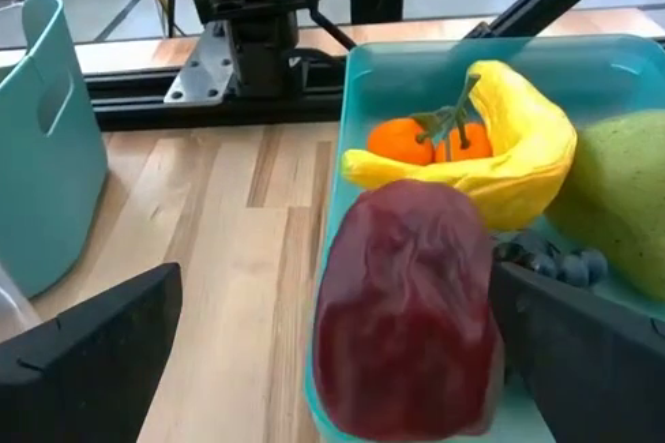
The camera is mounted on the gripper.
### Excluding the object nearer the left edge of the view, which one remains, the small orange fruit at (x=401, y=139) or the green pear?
the green pear

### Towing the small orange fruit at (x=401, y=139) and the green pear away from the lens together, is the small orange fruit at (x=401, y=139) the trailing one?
no

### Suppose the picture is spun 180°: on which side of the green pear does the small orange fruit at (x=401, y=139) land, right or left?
right

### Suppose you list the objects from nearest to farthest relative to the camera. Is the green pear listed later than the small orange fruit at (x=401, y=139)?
no

